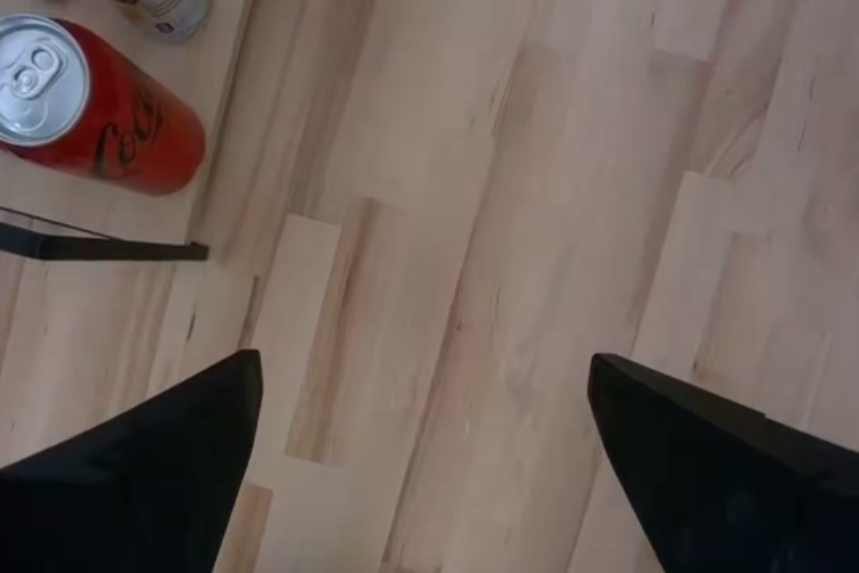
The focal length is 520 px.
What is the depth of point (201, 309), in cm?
38.2
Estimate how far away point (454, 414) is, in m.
0.384
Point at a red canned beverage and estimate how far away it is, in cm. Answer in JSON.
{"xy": [61, 97], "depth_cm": 21.0}
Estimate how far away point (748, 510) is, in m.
0.069
